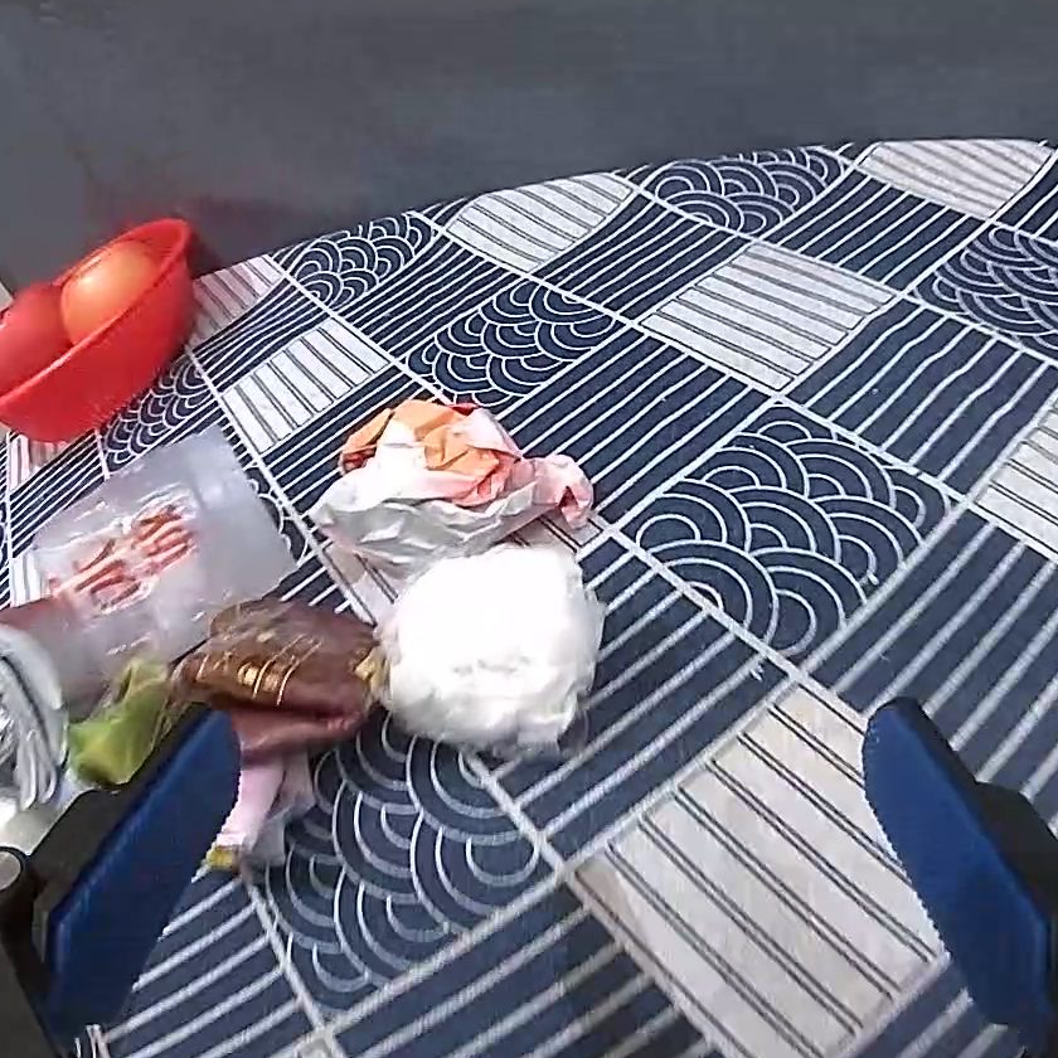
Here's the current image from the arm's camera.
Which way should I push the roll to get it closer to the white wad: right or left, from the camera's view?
Right
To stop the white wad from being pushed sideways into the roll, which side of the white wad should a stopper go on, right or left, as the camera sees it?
Left
